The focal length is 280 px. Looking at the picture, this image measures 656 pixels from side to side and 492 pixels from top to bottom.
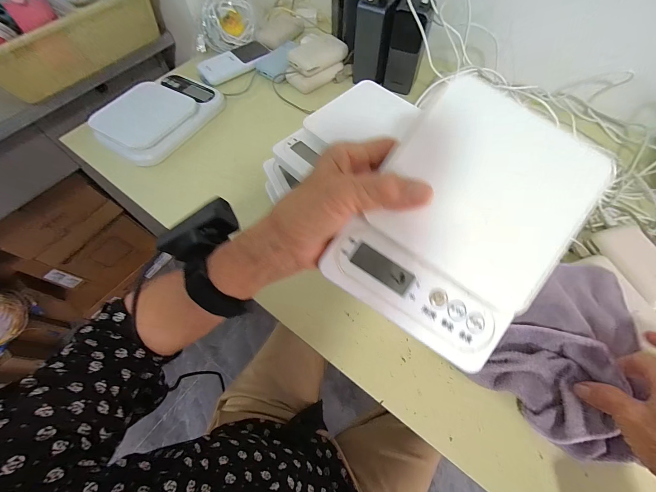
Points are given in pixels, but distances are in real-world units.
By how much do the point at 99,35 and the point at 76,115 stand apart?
0.170m

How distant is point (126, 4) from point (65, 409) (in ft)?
2.442

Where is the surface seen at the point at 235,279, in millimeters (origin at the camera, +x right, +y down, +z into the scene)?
(-75, 27, 229)

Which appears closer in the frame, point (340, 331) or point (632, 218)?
point (340, 331)

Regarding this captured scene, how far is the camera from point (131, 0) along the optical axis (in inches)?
22.52

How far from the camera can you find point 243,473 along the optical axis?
0.807 feet

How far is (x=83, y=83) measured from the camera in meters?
0.598

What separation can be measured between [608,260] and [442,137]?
31.9 centimetres

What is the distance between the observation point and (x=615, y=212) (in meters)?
0.394

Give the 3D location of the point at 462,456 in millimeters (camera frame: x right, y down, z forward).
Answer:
(131, 205, 276)

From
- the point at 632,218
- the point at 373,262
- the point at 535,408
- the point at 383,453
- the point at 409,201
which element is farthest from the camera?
the point at 383,453

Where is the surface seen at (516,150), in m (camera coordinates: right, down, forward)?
(0.125, -0.063, 0.188)

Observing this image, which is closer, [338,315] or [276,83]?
[338,315]

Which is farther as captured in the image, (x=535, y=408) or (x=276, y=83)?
(x=276, y=83)

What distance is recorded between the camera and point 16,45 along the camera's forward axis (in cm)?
50.2

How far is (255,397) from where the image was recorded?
20.05 inches

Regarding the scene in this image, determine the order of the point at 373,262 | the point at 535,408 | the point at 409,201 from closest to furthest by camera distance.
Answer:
the point at 409,201
the point at 373,262
the point at 535,408

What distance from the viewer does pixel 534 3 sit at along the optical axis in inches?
19.74

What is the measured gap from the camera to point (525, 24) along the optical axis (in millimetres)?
524

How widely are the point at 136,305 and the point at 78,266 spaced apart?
1001 millimetres

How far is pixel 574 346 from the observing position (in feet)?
0.942

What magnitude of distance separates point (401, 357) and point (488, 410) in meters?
0.098

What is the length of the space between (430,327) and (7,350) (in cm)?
139.3
